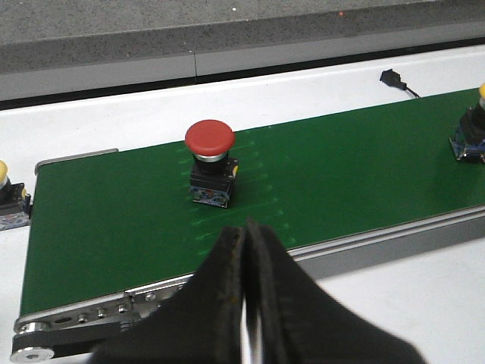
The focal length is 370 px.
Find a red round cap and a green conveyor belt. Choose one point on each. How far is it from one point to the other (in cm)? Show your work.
Red round cap: at (209, 138), depth ≈ 28.0 cm
Green conveyor belt: at (118, 225), depth ≈ 31.9 cm
Difference across the image ≈ 10.8 cm
Depth difference = 31.9 − 28.0 = 3.9 cm
Total distance = √(difference across the image² + depth difference²) = √(10.8² + 3.9²) = 11.5 cm
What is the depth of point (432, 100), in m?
0.427
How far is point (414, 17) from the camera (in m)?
0.558
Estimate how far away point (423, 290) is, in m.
0.352
